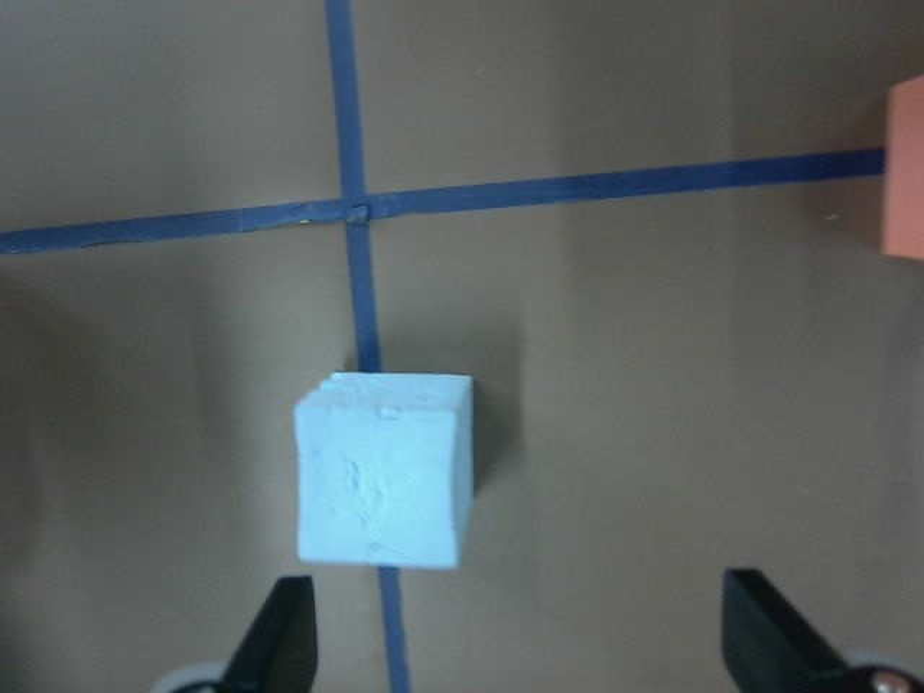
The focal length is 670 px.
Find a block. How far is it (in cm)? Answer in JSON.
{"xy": [383, 439], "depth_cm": 23.4}
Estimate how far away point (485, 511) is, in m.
0.297
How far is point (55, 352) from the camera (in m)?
0.301
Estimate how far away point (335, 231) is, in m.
0.279
